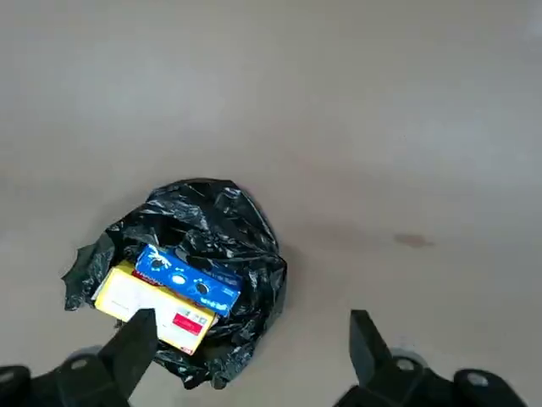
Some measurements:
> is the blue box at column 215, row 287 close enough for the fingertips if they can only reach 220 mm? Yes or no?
No.
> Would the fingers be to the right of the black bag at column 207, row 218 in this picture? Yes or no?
Yes.
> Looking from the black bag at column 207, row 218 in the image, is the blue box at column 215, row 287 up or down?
Down.
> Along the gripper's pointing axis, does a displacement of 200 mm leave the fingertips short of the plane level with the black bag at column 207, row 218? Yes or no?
Yes.
